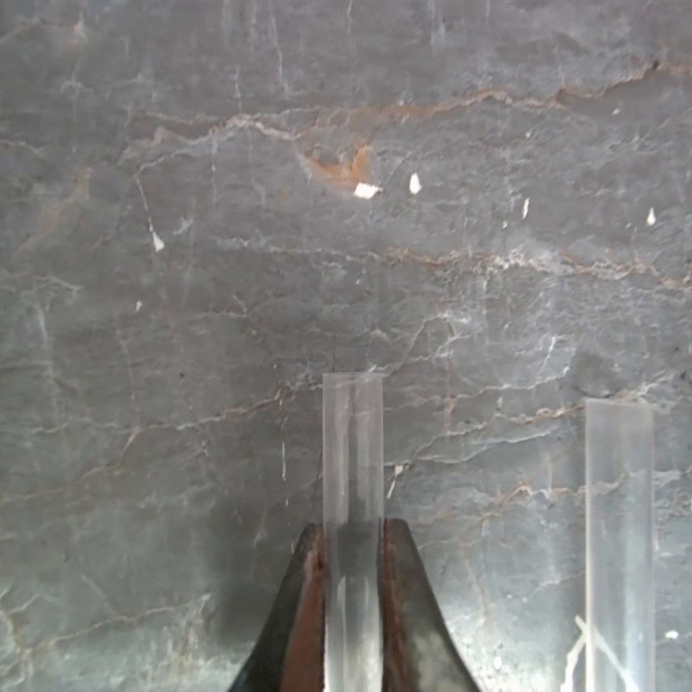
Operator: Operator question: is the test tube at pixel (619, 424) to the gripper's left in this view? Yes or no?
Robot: no
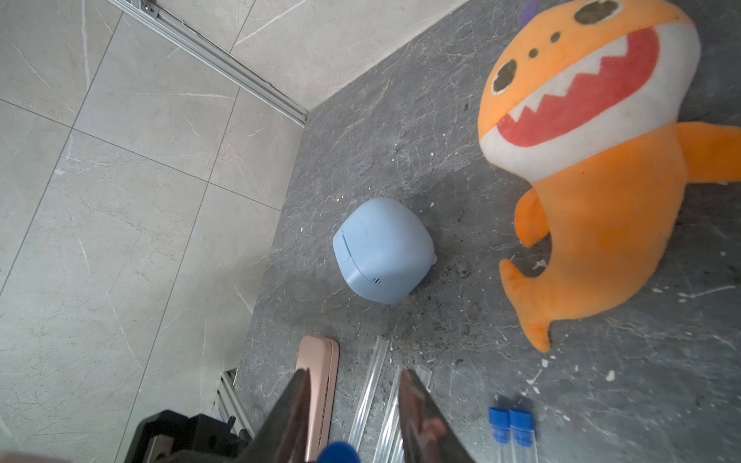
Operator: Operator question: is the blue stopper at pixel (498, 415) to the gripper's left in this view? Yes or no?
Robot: no
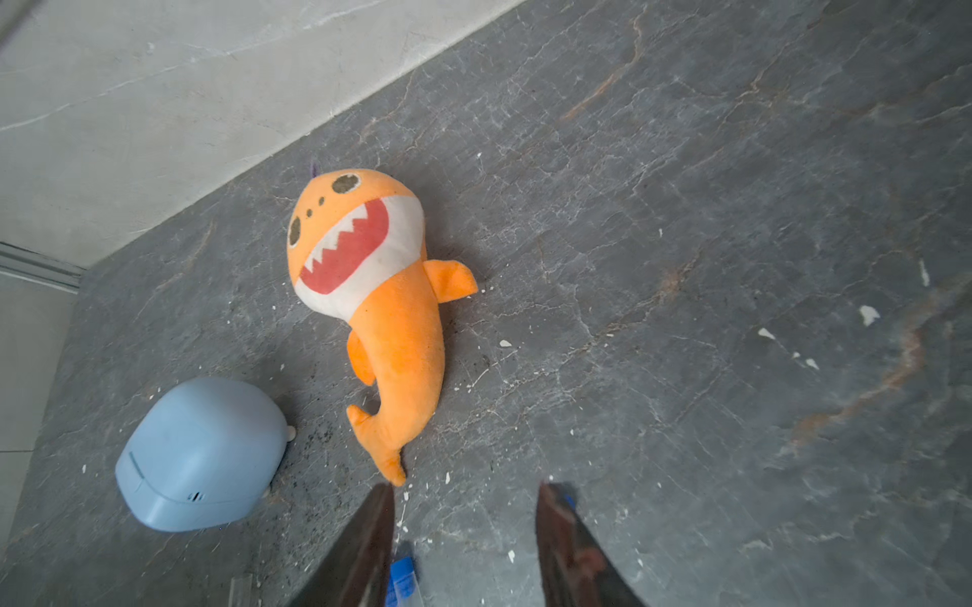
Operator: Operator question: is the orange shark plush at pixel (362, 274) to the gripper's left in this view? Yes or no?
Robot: yes
